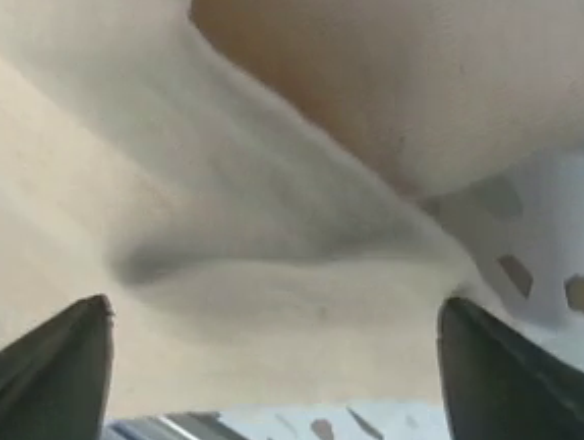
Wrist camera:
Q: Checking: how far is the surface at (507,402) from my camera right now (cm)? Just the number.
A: 10.7
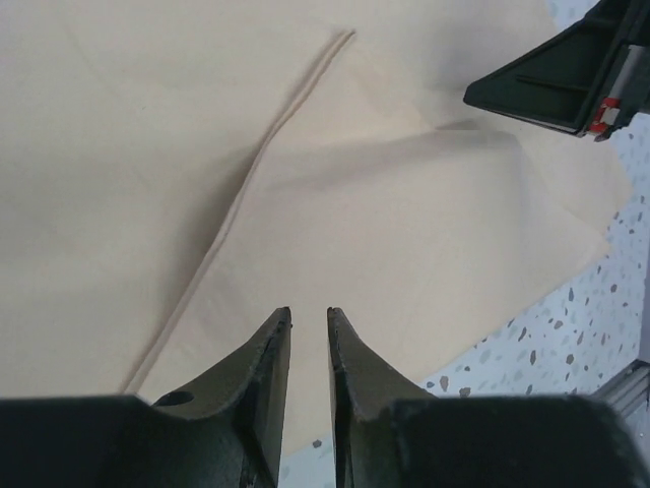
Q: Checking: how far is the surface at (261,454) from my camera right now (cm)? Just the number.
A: 7.1
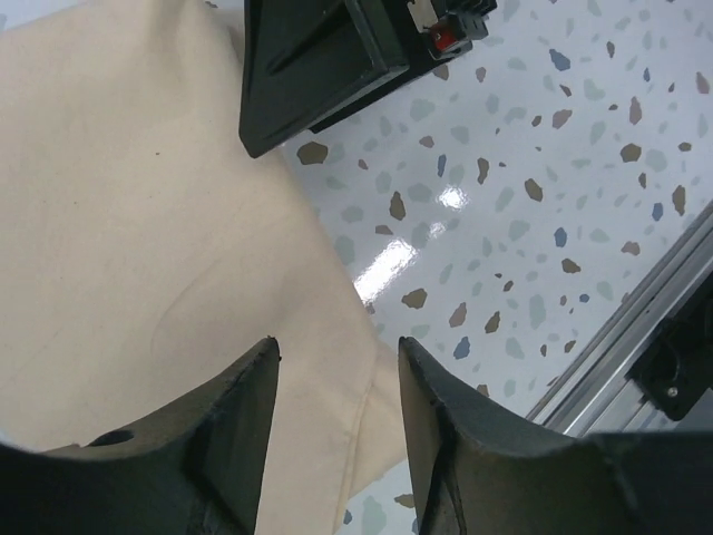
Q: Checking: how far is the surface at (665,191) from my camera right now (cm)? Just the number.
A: 37.5
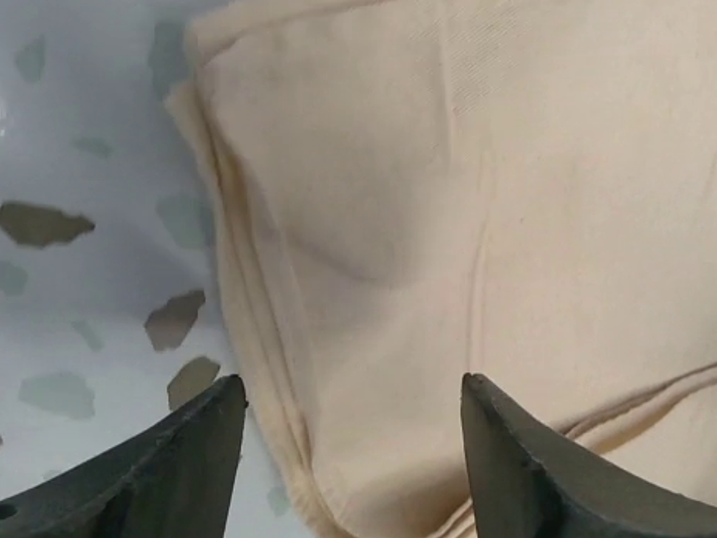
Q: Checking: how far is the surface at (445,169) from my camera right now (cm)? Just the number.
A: 15.6
